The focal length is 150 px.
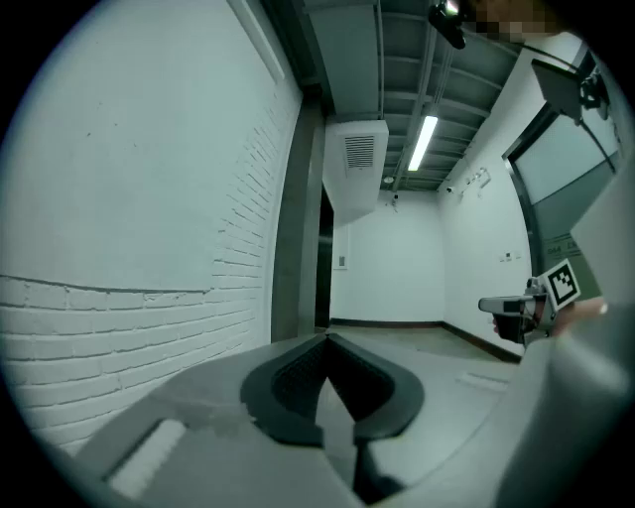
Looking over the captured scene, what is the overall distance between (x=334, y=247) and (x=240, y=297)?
2.661m

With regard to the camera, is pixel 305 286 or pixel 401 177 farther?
pixel 401 177

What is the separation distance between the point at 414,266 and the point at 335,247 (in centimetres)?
173.3

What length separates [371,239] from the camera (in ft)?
10.229

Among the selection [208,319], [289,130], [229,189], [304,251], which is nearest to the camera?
[208,319]

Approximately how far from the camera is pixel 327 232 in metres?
3.246

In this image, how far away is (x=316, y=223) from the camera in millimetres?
1239

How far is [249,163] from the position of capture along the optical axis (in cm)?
73.6

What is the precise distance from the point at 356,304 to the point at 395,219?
2024 millimetres

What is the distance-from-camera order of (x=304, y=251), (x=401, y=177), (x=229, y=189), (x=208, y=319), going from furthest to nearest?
(x=401, y=177) → (x=304, y=251) → (x=229, y=189) → (x=208, y=319)

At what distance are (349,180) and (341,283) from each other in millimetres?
2008

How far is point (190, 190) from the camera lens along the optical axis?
43.5cm

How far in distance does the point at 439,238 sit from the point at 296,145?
337.1 centimetres

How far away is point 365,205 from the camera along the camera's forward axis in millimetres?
2996

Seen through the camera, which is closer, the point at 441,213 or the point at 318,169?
the point at 318,169

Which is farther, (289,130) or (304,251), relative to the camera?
(289,130)

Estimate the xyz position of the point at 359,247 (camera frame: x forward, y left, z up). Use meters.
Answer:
(3.147, -0.852, 0.176)

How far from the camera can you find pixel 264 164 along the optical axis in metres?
0.869

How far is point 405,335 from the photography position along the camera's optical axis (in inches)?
91.76

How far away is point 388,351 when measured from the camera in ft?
0.244

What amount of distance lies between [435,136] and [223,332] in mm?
3442

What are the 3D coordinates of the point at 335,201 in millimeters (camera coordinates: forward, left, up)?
(2953, -326, 1104)

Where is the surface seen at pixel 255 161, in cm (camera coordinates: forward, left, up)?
(78.3, 39.2, 57.7)
